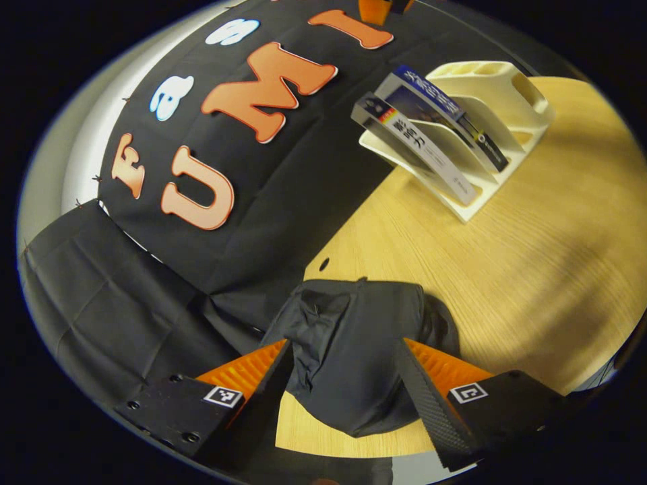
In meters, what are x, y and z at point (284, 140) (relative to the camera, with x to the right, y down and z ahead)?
(-0.129, -0.367, 0.607)

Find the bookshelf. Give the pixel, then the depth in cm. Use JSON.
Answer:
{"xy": [480, 128], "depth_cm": 22.3}

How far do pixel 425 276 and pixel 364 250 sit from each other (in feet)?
0.831

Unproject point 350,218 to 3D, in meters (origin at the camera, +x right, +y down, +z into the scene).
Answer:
(0.100, -0.101, 0.786)

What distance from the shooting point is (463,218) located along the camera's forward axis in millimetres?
273

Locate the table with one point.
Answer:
[555, 256]

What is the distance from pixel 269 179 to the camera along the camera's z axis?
0.693 meters

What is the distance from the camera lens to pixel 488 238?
8.76 inches

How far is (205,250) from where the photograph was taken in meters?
0.871

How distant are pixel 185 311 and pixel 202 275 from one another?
229 mm

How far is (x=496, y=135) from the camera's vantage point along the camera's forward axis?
213 millimetres

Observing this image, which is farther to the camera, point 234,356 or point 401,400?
point 234,356

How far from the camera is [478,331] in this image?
16.5 centimetres

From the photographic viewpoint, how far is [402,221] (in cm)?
45.0

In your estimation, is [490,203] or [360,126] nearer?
[490,203]

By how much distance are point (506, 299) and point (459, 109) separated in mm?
294

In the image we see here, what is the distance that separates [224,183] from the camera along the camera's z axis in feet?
2.267

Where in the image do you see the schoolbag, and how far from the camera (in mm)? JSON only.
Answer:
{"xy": [352, 350], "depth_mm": 285}

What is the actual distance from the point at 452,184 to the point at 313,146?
0.490m

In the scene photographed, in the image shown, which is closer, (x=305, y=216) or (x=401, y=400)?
(x=401, y=400)
